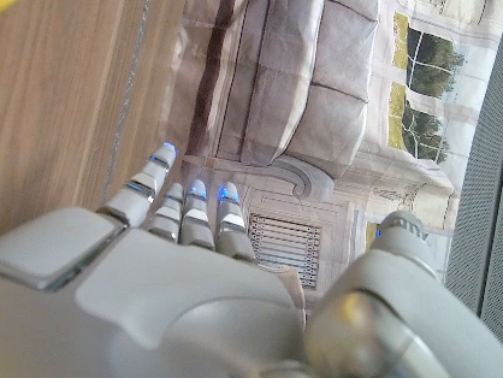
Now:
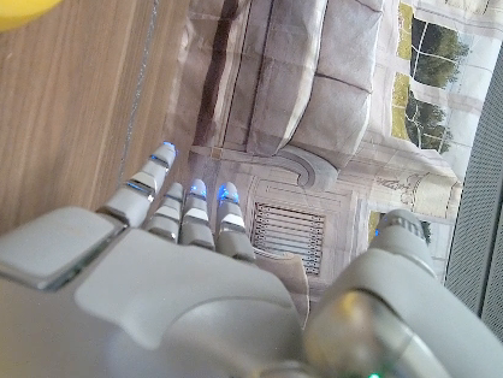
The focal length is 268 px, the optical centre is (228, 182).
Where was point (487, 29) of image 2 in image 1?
[482, 40]
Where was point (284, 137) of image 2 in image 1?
[279, 147]
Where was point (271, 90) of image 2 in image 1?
[266, 99]
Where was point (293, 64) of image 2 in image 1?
[288, 73]
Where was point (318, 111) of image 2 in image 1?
[314, 120]
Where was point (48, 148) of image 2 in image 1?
[15, 166]
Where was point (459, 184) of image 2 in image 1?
[456, 195]
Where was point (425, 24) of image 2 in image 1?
[420, 34]
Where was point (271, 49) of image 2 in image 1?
[266, 58]
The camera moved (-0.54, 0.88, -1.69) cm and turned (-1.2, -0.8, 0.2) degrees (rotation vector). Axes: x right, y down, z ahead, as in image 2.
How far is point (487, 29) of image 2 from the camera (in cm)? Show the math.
Match in image 1: (482, 40)
Lens distortion: small, but non-square pixels can throw off triangulation
Depth ~ 70.4 cm
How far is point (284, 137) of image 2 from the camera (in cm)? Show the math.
Match in image 1: (279, 147)
Lens distortion: small
With the camera's turn undone = (279, 147) rotated by (1.2, 0.8, -0.2) degrees = (283, 141)
Parallax in y = 141 - 137 = 4 px, too small to triangulate
Depth ~ 59.4 cm
